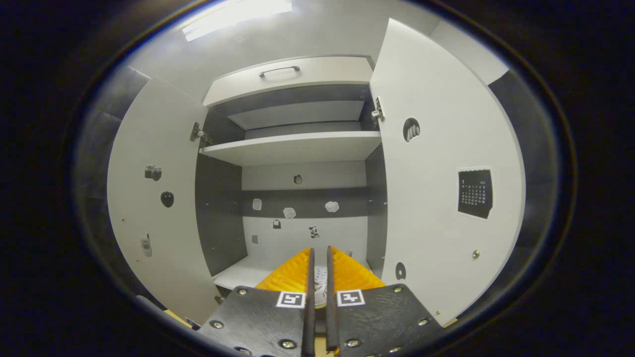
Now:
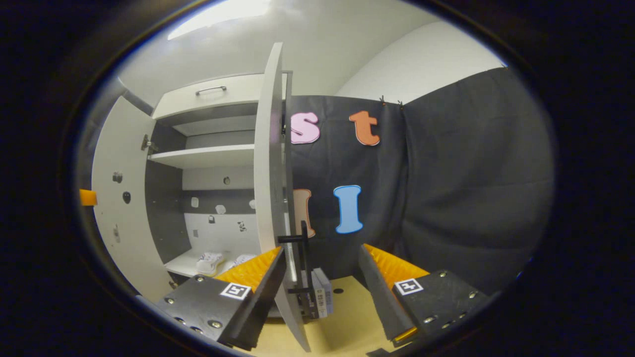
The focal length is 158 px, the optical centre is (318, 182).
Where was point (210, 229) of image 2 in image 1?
[274, 235]
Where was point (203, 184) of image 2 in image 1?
[267, 183]
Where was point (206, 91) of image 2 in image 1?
[273, 71]
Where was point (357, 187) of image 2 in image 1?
hidden
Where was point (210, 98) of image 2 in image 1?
[279, 79]
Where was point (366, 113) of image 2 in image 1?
hidden
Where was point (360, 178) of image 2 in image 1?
hidden
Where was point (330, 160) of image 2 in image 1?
hidden
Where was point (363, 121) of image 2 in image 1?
hidden
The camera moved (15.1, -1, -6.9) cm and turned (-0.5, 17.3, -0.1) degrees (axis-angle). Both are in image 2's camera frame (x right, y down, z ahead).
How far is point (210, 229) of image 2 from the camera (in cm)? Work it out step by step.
Same point in image 1: (274, 235)
Lens distortion: too large to triangulate
Depth by eye: about 55.9 cm
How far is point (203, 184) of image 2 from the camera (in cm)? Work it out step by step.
Same point in image 1: (267, 183)
Lens distortion: too large to triangulate
Depth by eye: about 57.7 cm
